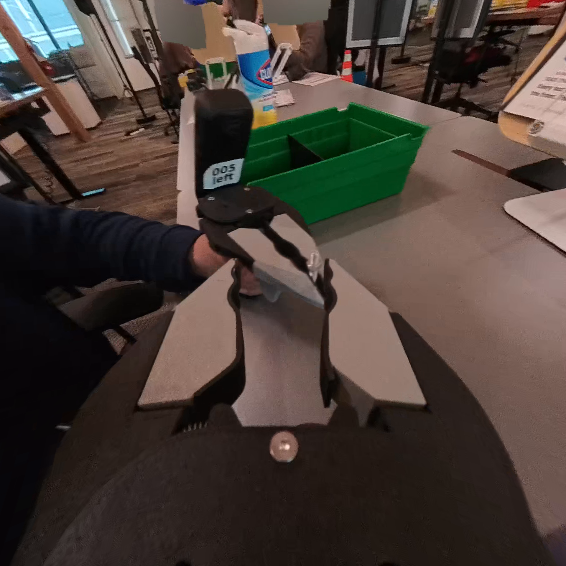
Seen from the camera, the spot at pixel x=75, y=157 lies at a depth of 3.6m.
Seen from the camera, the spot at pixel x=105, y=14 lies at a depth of 4.3m.
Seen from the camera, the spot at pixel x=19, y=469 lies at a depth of 0.2m.
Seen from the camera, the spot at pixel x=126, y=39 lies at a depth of 4.7m.
